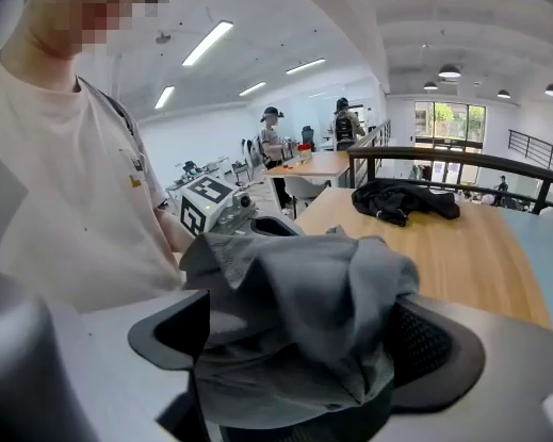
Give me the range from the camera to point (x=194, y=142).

513.3 centimetres.

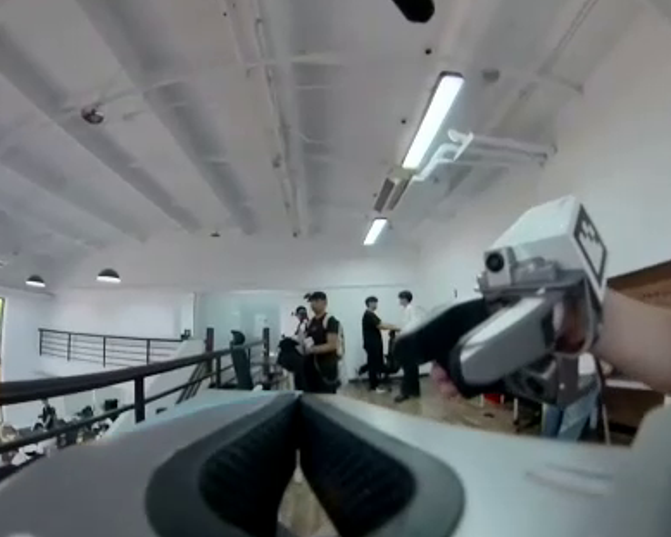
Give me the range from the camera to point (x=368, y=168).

361.3 centimetres.

